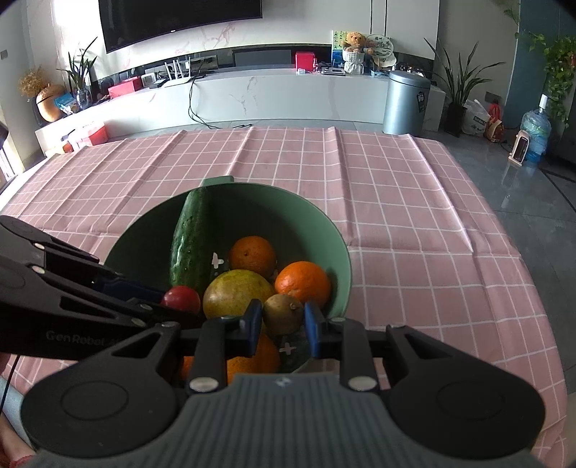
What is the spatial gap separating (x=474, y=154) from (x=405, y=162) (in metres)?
1.420

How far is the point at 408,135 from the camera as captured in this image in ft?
1.639

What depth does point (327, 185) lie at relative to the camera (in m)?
0.380

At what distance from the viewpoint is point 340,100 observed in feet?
4.850

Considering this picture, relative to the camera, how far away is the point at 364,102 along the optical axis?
1.463 meters

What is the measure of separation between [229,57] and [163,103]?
55.8 cm

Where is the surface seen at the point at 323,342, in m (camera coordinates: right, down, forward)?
(0.014, 0.036, 0.092)

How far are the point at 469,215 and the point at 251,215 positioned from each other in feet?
1.030

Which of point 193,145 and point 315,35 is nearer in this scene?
point 193,145

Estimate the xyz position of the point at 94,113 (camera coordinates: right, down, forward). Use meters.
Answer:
(-1.491, -1.014, 1.531)

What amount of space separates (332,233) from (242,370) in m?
0.119

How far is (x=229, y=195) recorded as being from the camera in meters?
0.253

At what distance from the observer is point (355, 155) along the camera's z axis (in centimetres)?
44.3

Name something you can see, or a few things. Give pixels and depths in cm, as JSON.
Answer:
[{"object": "small brown fruit", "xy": [283, 313], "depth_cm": 13.2}, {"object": "metal bin", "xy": [404, 102], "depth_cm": 121.5}, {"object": "green colander bowl", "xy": [309, 215], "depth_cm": 22.6}, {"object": "cucumber", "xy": [190, 245], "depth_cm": 21.3}, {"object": "yellow-green pear", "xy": [237, 293], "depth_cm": 18.6}, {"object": "white TV bench", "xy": [270, 97], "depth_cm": 149.8}]

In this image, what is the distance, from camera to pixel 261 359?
143 mm

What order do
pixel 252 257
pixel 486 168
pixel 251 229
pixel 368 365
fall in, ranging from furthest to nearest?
pixel 486 168, pixel 251 229, pixel 252 257, pixel 368 365

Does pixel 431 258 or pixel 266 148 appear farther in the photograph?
pixel 266 148

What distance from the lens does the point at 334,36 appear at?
1352mm
